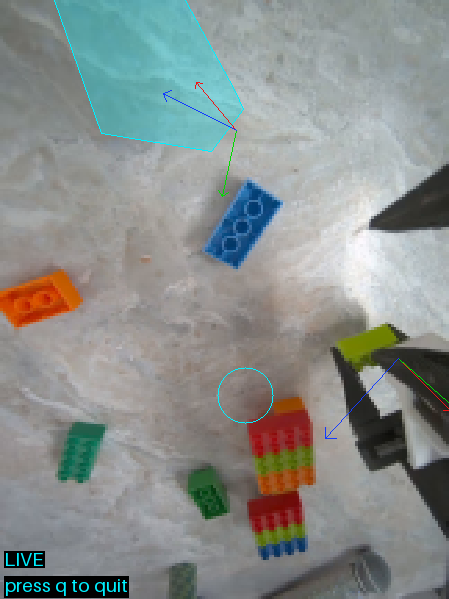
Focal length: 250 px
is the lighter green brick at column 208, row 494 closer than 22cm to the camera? no
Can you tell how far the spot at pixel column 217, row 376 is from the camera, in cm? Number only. 28.6
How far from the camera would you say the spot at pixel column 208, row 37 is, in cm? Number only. 17.3
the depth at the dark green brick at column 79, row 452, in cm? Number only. 29.0
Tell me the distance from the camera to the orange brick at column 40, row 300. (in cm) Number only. 22.0
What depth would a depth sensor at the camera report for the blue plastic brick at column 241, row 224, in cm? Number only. 20.4
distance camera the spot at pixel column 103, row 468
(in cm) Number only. 33.1
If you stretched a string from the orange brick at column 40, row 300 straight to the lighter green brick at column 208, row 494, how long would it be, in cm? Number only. 29.6
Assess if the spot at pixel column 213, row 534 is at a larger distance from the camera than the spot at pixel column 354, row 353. yes
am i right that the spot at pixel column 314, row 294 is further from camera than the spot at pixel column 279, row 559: no
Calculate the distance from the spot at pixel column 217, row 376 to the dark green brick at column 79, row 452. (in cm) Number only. 16.4
